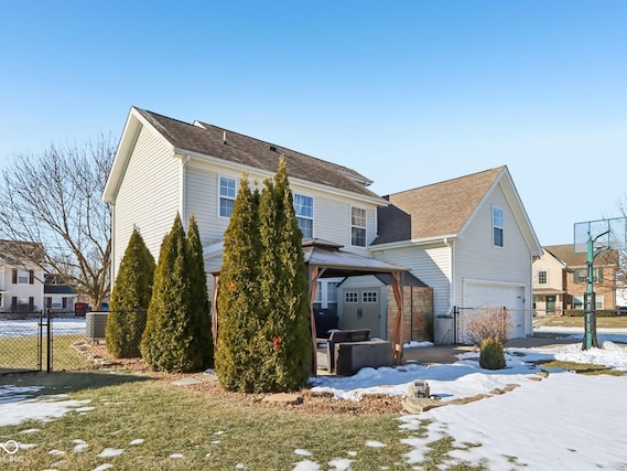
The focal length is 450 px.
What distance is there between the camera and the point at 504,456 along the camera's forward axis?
14.7 ft

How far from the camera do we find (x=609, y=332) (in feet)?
70.2

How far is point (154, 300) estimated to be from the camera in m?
10.4

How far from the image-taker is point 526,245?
20081 mm

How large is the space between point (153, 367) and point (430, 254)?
10883 mm

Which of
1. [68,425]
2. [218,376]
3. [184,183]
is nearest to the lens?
[68,425]

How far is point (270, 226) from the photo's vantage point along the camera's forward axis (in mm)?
8234

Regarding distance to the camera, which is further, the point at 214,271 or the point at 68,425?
the point at 214,271

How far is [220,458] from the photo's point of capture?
444 centimetres

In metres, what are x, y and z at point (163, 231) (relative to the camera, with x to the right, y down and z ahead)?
(-4.82, -0.14, 14.48)

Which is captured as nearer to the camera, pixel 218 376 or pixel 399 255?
pixel 218 376

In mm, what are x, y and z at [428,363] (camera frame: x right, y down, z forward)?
(2787, 3107, 10759)

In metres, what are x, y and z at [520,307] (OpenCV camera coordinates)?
(9.19, 3.18, 19.53)

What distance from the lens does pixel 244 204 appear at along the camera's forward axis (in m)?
8.44

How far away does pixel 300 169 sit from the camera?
1721cm

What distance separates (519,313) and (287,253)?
49.1ft

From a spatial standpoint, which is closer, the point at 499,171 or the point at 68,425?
the point at 68,425

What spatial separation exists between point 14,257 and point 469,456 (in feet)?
78.3

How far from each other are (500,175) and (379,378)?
1251 cm

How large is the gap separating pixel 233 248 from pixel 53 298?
46.9 m

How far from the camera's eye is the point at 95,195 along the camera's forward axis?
912 inches

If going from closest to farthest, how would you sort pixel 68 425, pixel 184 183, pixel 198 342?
1. pixel 68 425
2. pixel 198 342
3. pixel 184 183

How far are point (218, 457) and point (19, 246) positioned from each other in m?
21.4
